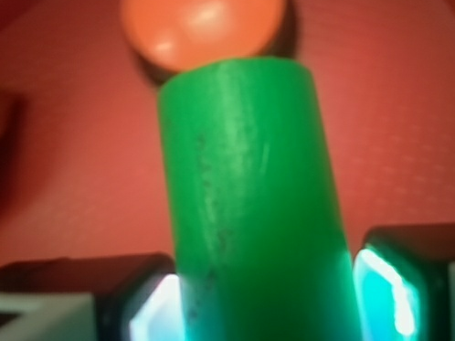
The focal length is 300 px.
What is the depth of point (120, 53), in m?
0.166
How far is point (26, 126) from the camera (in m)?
0.164
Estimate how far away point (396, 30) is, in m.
0.159
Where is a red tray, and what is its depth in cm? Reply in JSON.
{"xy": [450, 127], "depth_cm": 15.3}
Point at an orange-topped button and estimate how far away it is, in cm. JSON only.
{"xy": [205, 2], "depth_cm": 12.9}
